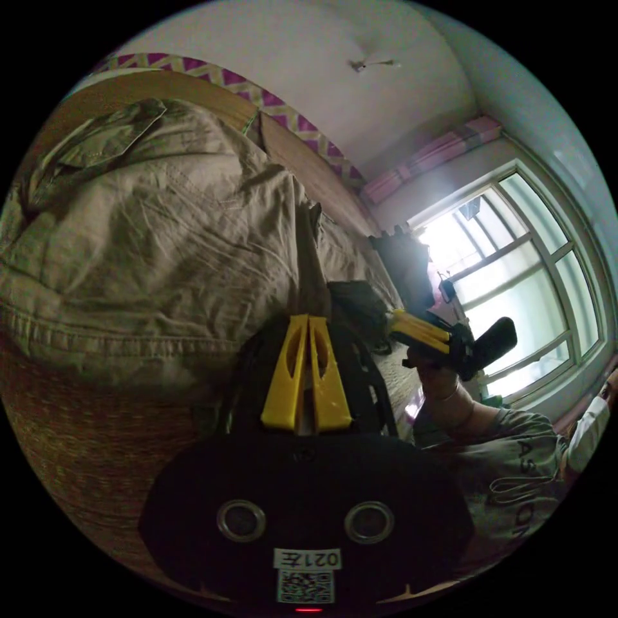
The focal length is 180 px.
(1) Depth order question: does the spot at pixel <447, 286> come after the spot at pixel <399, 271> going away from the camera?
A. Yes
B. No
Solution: A
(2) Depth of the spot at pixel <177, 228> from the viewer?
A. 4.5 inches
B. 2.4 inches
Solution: A
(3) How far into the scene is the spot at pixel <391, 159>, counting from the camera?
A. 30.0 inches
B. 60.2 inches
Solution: B
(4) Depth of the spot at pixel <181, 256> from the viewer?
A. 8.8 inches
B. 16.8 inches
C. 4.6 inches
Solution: C
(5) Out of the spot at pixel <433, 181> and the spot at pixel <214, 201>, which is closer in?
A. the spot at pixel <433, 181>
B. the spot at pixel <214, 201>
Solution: B
